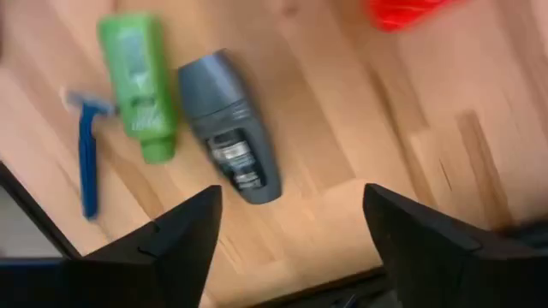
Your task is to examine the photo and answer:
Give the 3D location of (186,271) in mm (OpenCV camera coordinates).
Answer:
(-22, 31, 72)

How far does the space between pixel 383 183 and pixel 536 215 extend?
0.356 feet

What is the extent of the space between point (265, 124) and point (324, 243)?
4.35 inches

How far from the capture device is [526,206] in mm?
195

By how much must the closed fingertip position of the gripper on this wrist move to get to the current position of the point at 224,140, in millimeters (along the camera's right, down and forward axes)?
(-44, -27, 88)

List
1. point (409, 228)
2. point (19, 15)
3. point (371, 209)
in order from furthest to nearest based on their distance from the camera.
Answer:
1. point (19, 15)
2. point (371, 209)
3. point (409, 228)

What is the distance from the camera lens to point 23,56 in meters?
0.212

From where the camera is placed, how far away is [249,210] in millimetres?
229

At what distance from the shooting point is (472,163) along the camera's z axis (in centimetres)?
19.0

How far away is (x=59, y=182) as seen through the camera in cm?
24.8

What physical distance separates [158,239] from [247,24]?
0.157 metres

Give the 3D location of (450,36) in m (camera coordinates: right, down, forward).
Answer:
(0.108, -0.071, 0.167)

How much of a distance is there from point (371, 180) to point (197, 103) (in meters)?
0.136

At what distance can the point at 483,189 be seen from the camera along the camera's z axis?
195 millimetres

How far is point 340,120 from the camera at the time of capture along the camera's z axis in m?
0.194

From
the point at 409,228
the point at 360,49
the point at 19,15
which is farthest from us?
the point at 19,15

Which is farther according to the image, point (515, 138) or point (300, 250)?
point (300, 250)

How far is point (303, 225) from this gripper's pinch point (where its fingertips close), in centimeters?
12.5

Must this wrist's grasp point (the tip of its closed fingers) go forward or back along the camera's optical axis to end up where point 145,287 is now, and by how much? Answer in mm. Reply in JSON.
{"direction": "back", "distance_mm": 56}

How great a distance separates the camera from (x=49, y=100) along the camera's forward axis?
0.728ft

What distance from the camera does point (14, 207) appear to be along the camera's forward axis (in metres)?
0.266

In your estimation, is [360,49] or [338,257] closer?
[360,49]

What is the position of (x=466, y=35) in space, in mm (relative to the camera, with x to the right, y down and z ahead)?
(116, -71, 165)

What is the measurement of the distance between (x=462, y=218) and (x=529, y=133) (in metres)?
0.071

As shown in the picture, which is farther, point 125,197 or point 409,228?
point 125,197

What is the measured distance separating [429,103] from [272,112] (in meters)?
0.104

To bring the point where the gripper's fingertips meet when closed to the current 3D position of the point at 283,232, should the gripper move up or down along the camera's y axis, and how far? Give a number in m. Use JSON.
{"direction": "down", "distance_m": 0.047}
